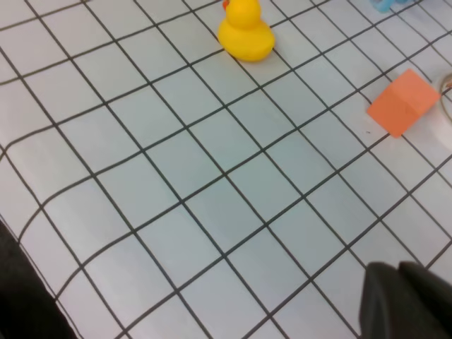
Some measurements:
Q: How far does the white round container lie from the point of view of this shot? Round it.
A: Approximately 15 inches.
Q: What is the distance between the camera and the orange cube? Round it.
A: Approximately 14 inches.
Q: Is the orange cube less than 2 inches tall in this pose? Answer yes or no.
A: Yes.
